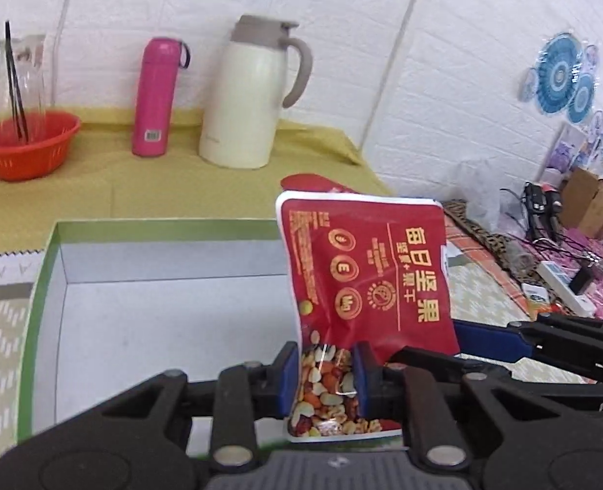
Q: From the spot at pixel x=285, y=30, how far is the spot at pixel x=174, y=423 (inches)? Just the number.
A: 22.9
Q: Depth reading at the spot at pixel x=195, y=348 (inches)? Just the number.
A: 11.1
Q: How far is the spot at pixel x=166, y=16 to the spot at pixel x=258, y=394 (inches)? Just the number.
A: 25.2
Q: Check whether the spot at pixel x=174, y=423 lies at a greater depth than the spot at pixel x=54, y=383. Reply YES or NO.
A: NO
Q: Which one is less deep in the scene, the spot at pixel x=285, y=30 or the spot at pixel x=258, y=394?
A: spot at pixel x=258, y=394
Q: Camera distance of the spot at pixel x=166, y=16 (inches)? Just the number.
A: 20.0
